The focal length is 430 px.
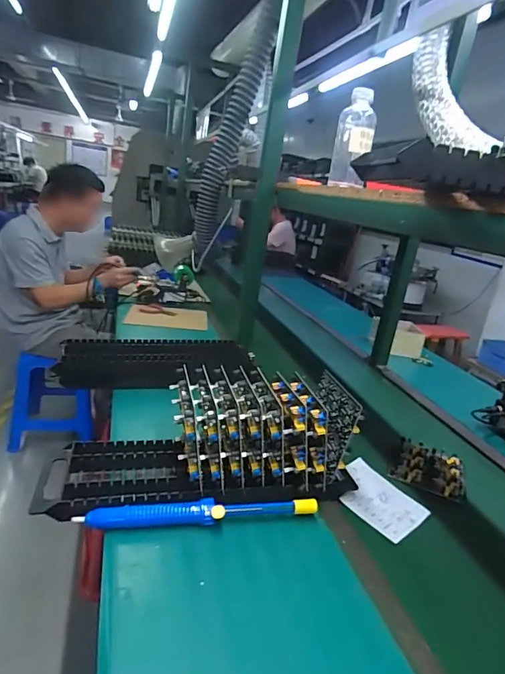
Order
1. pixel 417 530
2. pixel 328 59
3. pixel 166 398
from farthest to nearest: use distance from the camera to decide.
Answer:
pixel 328 59 > pixel 166 398 > pixel 417 530

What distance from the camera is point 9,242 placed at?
154.0 cm

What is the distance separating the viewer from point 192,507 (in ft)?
1.907

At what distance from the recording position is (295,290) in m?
2.210

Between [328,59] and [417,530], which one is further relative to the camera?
[328,59]

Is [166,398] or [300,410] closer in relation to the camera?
[300,410]

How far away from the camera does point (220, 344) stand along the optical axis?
3.527ft

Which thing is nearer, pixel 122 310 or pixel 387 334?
pixel 387 334

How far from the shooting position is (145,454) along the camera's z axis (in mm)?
683

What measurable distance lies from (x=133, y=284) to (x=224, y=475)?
114.9 cm

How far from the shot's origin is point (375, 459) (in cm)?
78.2

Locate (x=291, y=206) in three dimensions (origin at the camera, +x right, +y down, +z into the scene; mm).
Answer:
(83, -275, 903)

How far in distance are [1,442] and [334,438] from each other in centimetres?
166.0

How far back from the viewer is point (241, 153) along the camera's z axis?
1.995 meters

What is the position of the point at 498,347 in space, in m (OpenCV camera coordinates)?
(1.333, 0.054, 2.282)

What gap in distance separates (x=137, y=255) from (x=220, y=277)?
1.812ft

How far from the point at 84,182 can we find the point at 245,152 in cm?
73.3

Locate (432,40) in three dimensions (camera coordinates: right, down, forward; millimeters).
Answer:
(427, -703, 996)

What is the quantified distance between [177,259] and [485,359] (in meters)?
1.710

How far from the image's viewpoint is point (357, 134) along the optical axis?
79.2 cm

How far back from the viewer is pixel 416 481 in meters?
0.743

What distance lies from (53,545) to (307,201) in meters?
1.273

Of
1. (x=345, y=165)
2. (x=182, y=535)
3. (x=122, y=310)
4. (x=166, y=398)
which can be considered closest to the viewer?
(x=182, y=535)
